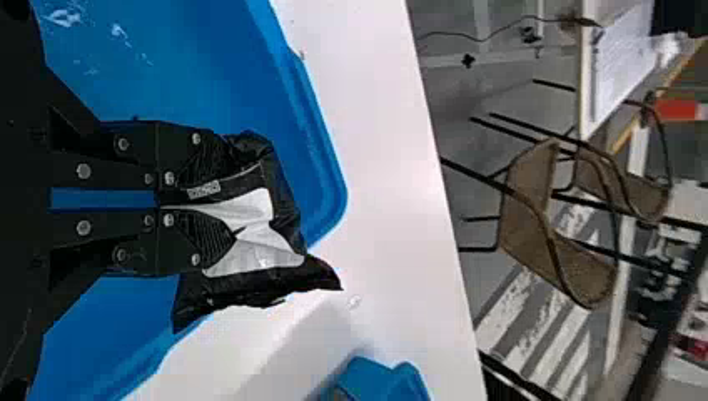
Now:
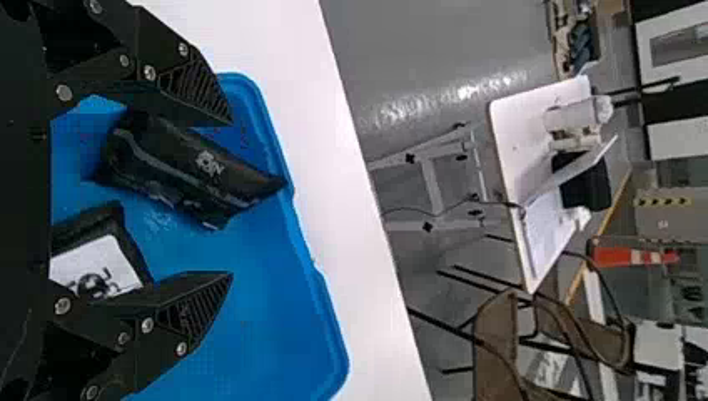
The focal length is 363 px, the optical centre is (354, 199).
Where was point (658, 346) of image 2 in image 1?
[692, 205]
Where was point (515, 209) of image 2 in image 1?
[589, 29]
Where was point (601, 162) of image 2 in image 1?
out of view
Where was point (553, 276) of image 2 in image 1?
[603, 130]
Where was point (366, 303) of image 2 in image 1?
[381, 127]
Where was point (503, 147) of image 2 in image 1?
out of view
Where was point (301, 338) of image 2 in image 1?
[281, 161]
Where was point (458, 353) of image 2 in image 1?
[485, 202]
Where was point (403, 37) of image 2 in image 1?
out of view
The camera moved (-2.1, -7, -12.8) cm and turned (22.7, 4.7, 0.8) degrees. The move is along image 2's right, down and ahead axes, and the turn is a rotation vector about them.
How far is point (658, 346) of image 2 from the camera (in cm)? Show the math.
Same point in image 1: (692, 205)
Lens distortion: small
Without the rotation = (692, 205) rotated by (-22.7, -4.7, -0.8) degrees = (666, 347)
Shift in x = 666 - 658 = 8 px, too small to triangulate
Depth by eye ≈ 429.6 cm
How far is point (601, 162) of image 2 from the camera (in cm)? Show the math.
Same point in image 1: out of view, so can't triangulate
Depth by eye ≈ 125.9 cm
